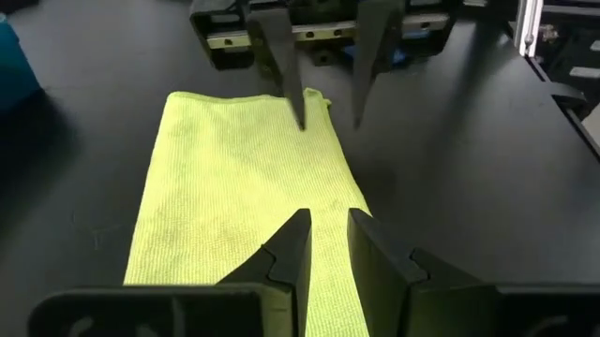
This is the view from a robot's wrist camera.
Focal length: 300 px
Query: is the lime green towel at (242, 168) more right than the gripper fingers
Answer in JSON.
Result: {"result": false}
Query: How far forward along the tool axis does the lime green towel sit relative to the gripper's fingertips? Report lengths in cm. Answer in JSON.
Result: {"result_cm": 13.1}
